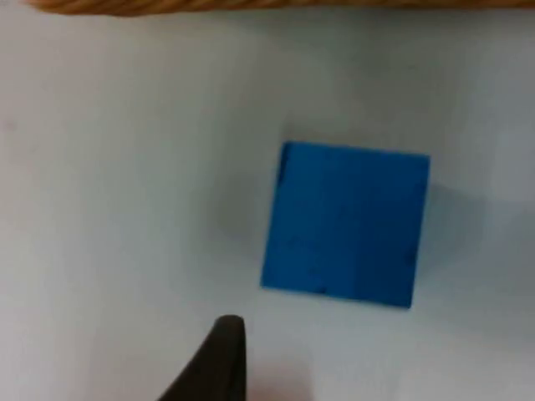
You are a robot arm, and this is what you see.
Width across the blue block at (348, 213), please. About 1.9 in.
